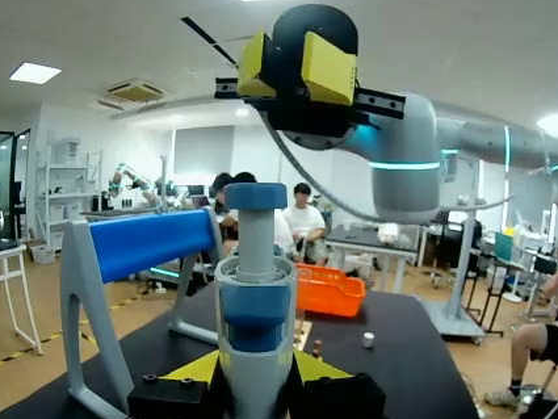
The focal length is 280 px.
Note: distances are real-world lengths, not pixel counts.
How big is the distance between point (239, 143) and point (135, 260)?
5745 millimetres

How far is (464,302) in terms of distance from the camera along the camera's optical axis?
2.77m

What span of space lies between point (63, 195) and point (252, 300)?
15.494 feet

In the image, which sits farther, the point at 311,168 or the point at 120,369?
the point at 311,168

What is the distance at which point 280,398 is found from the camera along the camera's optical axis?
0.300ft

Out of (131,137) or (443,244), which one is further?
(131,137)

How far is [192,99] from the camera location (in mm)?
4273

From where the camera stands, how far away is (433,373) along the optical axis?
1.377 ft

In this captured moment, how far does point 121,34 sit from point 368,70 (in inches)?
107.47

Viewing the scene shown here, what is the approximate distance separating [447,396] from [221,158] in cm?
593.7

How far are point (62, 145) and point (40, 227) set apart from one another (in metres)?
1.40

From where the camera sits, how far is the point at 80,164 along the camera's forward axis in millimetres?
3819

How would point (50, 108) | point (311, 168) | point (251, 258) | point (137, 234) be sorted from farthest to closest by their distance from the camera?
1. point (311, 168)
2. point (50, 108)
3. point (137, 234)
4. point (251, 258)

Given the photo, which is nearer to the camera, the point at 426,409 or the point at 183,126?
the point at 426,409

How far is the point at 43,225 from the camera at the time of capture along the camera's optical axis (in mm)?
3216

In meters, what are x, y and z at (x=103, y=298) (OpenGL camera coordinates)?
(-0.179, -0.087, -0.232)

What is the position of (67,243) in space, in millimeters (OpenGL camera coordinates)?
(-216, -28, -225)

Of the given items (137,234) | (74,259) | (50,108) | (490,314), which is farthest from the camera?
(50,108)

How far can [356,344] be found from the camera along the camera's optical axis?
544 millimetres

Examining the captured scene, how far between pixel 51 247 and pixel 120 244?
4.28m

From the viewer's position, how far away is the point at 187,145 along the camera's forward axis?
6001 millimetres

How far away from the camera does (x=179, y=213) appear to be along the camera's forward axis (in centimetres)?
41.2

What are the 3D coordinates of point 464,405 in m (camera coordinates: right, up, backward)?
(0.333, -0.314, -0.310)
